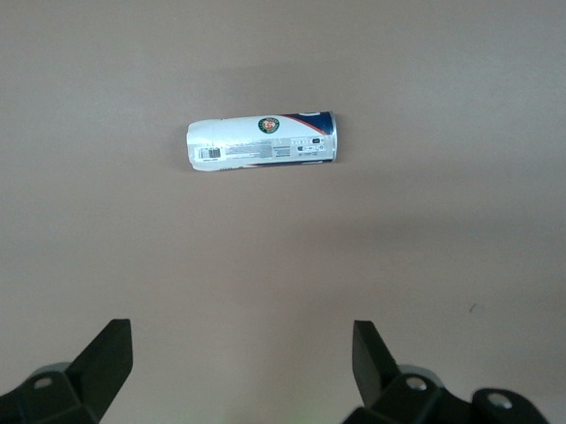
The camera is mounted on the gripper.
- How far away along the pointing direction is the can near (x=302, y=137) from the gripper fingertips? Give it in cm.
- 37.0cm
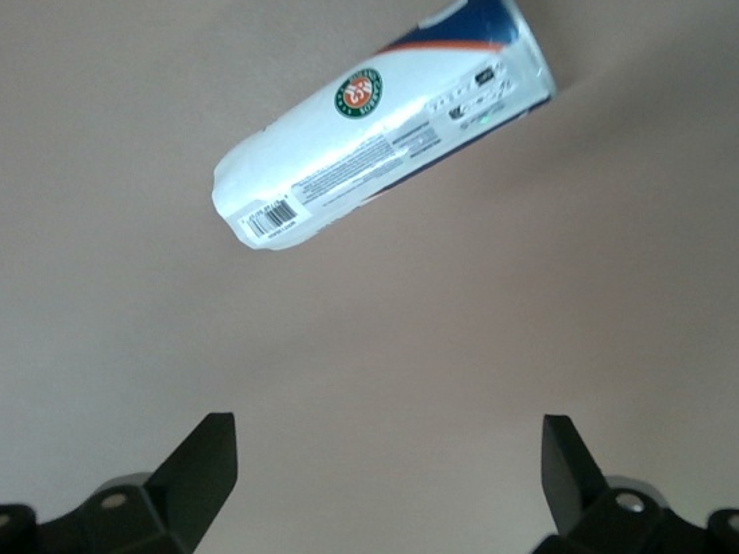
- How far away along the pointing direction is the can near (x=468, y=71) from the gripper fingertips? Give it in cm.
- 11.5cm
